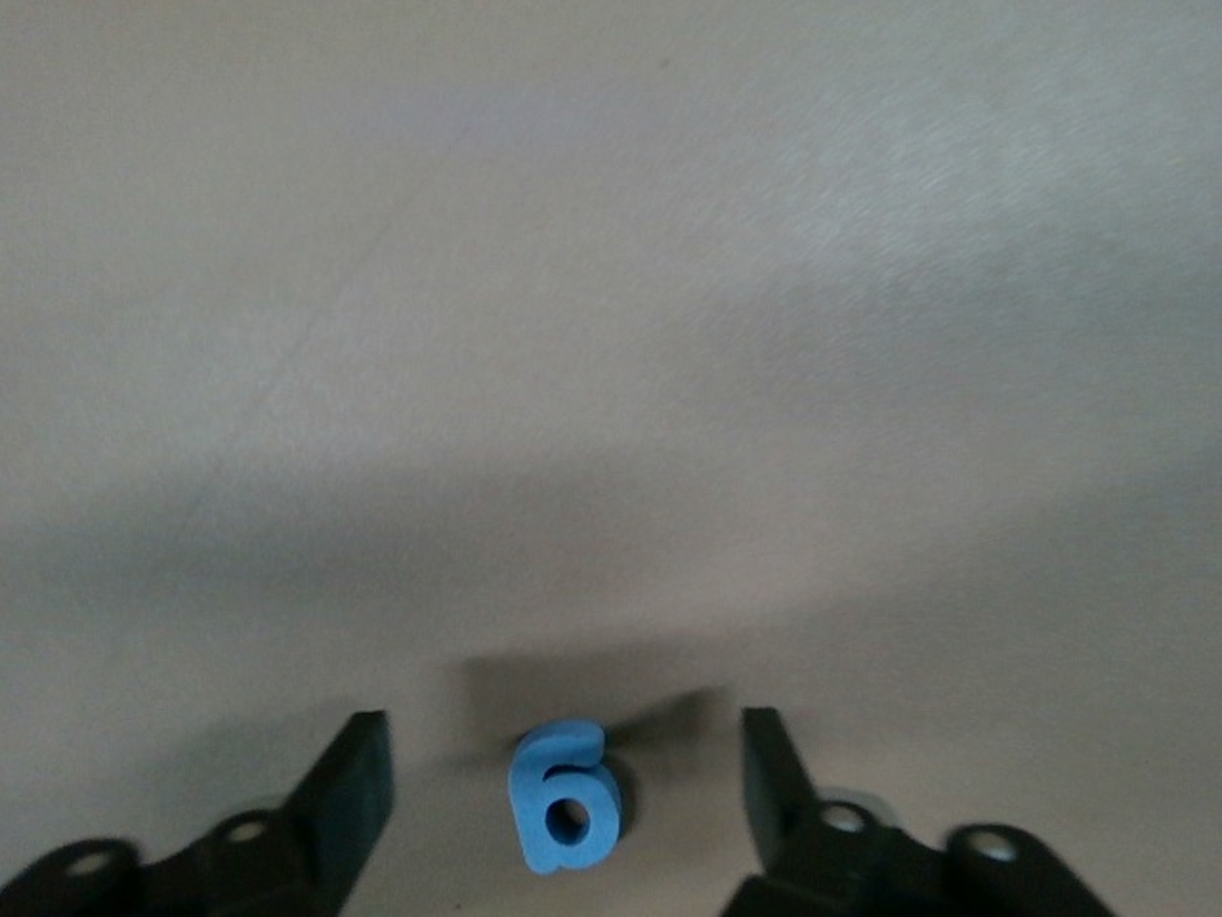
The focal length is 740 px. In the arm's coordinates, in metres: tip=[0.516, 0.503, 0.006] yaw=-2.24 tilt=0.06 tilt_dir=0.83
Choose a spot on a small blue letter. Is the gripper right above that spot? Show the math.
Small blue letter: at (562, 782)
Where the gripper would land: (568, 724)
Gap right in the image ≈ -0.002 m
Gap up in the image ≈ -0.013 m
Image right, in the arm's axes = (cos(yaw), sin(yaw)) = (cos(-2.24), sin(-2.24)) = (-0.620, -0.784)
Image up, in the arm's axes = (-sin(yaw), cos(yaw)) = (0.784, -0.620)
Move = gap right × image right + gap up × image up = -0.002 × (-0.620, -0.784) + (-0.013) × (0.784, -0.620) = (-0.009, 0.010) m
New position = tip + move = (0.516, 0.503) + (-0.009, 0.010) = (0.507, 0.513) m
Distance to move = √((-0.009)² + 0.010²) = 0.013 m
Lined up (within 0.02 m)? 0.013 < 0.02, so yes
